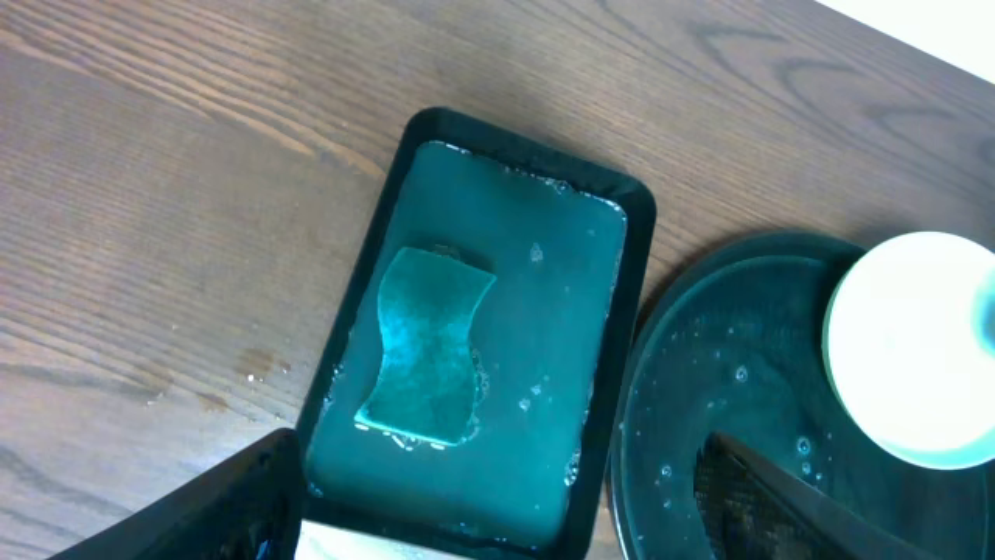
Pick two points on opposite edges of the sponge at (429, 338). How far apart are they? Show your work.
Real span ≈ 11.5 cm
Endpoints: (411, 437), (444, 256)
Span in the image = √((444 - 411)² + (437 - 256)²) = 184 px
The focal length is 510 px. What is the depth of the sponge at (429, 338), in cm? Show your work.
Distance = focal length × real span / span in the image = 510 × 11.5 / 184 = 31.9 cm
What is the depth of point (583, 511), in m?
0.33
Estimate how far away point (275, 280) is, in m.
0.34
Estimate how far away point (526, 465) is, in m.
0.34
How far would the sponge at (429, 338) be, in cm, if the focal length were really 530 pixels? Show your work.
Distance = focal length × real span / span in the image = 530 × 11.5 / 184 = 33.1 cm
